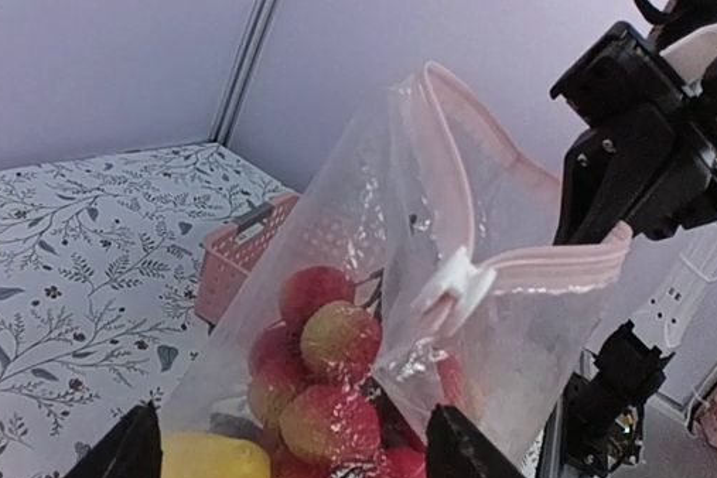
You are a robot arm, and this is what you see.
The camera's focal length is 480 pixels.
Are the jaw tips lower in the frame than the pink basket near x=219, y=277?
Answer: yes
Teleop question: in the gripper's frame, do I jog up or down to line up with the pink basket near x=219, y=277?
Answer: down
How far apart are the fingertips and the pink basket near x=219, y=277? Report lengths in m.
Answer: 0.348 m
